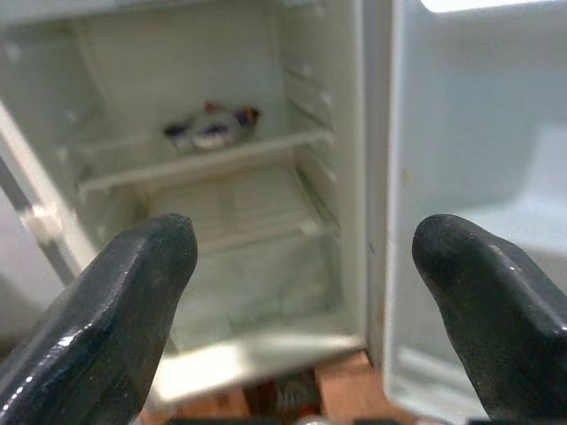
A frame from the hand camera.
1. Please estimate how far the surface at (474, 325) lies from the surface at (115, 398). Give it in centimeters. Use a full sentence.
The real-world distance between the surface at (474, 325) and the surface at (115, 398) is approximately 7.4 centimetres.
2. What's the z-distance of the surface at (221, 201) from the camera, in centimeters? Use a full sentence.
The surface at (221, 201) appears at a camera distance of 73.3 centimetres.
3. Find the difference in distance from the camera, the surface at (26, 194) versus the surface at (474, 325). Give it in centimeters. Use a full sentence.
Measured from the camera, the surface at (26, 194) sits behind the surface at (474, 325) by 33.2 centimetres.
